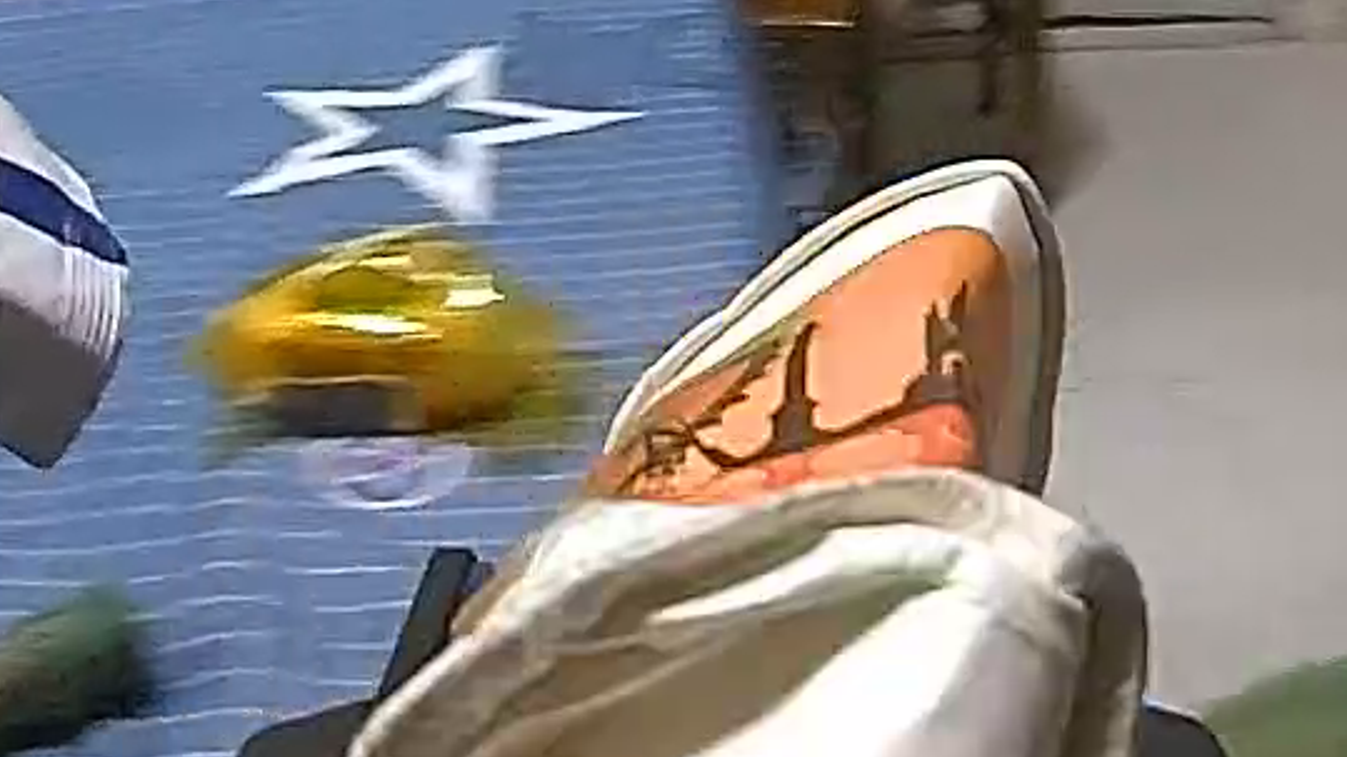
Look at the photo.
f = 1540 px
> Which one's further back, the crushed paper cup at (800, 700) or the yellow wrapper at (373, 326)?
yellow wrapper
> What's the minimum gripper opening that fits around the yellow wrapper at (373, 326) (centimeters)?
5.5
